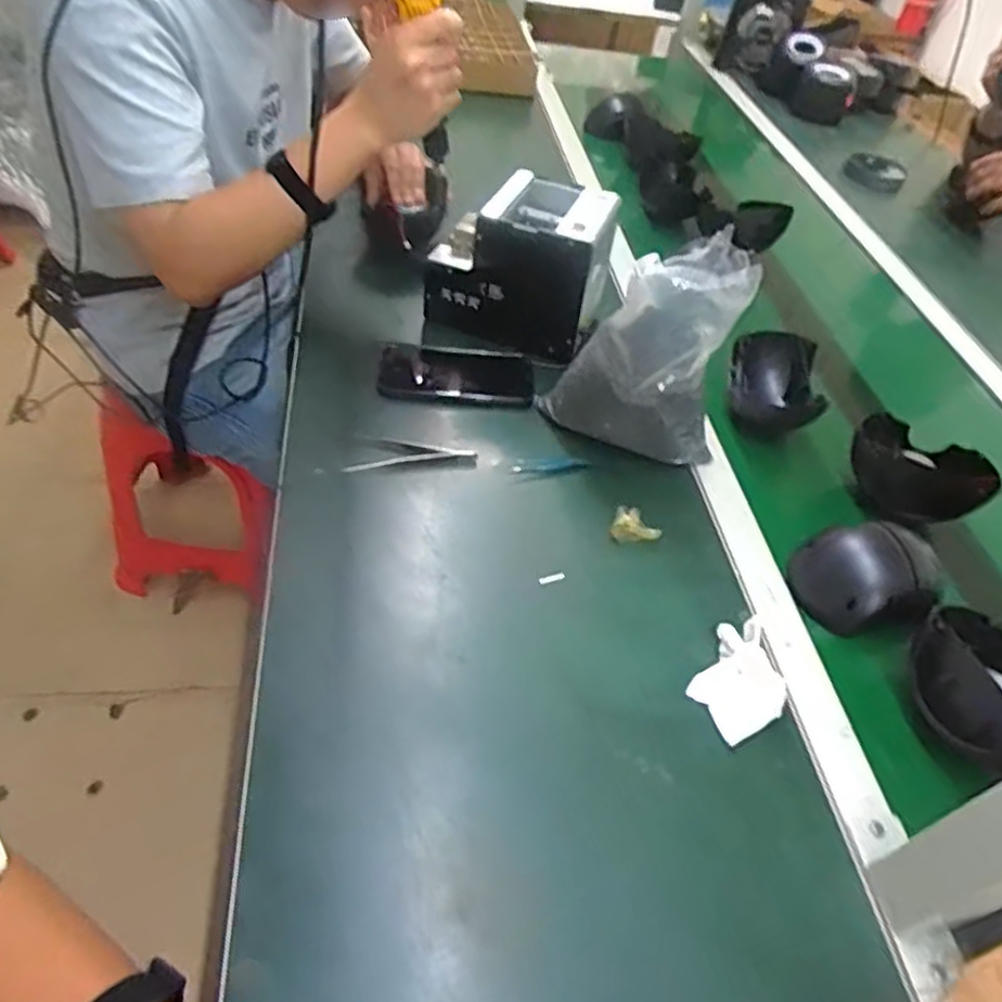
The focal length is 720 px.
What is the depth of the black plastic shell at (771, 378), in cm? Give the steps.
Edges: (773, 330), (773, 438)
Physical size parallel to the image plane ≈ 11.8 cm
Size in pixels = 438 - 330 = 108 px
Distance from the camera = focal length * physical size / size in pixels = 720 * 11.8 / 108 = 78.7 cm
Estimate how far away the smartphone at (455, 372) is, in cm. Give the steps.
Edges: (378, 370), (533, 385)
Physical size parallel to the image plane ≈ 16.8 cm
Size in pixels = sqrt((533 - 378)^2 + (385 - 370)^2) = 156 px
Distance from the camera = focal length * physical size / size in pixels = 720 * 16.8 / 156 = 77.5 cm
